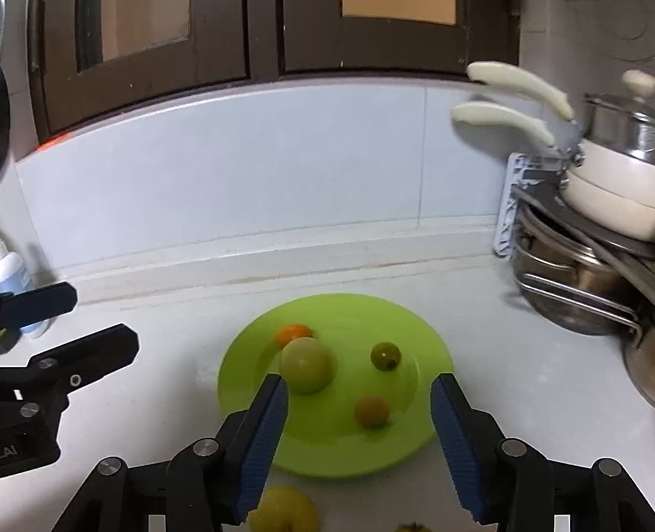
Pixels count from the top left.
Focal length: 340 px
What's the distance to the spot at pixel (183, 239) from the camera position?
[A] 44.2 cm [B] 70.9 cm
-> A
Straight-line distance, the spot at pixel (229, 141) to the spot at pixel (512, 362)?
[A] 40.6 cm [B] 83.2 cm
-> A
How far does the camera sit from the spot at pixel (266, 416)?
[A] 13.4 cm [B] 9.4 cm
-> B
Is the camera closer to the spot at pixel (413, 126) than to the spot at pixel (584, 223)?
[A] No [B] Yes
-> A
